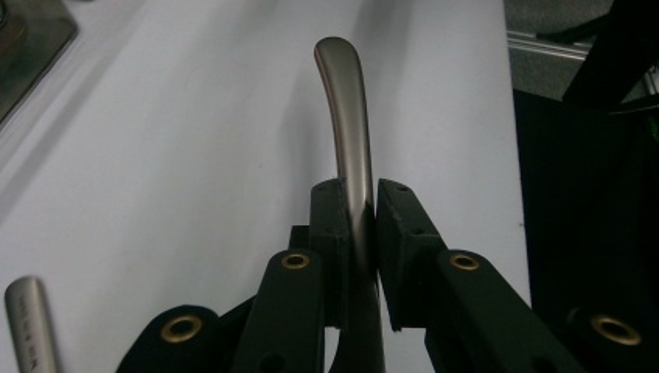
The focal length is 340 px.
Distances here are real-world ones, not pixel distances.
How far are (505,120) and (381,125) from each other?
71mm

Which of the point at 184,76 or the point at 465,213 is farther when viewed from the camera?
the point at 184,76

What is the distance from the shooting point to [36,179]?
0.538ft

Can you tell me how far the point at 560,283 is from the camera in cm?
22.1

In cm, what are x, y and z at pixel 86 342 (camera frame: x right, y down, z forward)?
(-9.6, 6.1, 13.1)

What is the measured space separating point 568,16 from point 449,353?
1.474m

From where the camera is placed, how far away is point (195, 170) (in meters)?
0.169

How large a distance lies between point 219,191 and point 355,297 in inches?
3.99

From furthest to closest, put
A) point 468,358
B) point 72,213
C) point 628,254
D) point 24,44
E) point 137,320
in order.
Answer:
point 628,254 > point 24,44 > point 72,213 > point 137,320 > point 468,358

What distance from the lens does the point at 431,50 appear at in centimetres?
21.4

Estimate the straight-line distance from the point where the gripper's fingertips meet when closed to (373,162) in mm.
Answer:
66

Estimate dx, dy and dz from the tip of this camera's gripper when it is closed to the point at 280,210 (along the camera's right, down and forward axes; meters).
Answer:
(-0.033, 0.004, 0.047)

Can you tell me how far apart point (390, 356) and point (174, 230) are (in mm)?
108

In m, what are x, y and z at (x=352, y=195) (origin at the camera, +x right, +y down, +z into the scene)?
(0.006, 0.002, 0.097)

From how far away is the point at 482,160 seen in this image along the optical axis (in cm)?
17.7

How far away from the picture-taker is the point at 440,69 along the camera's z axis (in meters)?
0.207

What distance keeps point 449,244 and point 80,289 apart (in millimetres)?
162

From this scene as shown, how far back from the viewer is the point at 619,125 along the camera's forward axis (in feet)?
0.954

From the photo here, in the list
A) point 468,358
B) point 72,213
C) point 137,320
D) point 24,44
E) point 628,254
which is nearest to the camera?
point 468,358

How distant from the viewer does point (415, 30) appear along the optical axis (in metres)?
0.223

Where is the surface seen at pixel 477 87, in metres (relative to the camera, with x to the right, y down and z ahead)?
(0.089, -0.059, 0.201)

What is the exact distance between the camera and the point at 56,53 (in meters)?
0.196

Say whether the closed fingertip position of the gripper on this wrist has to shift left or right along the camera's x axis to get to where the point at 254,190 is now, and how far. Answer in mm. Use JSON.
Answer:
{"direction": "left", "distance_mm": 46}

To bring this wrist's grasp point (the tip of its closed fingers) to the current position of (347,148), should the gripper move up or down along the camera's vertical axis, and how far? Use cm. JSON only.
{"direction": "up", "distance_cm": 1.9}

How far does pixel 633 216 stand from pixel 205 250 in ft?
0.944

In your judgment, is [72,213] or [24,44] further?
[24,44]
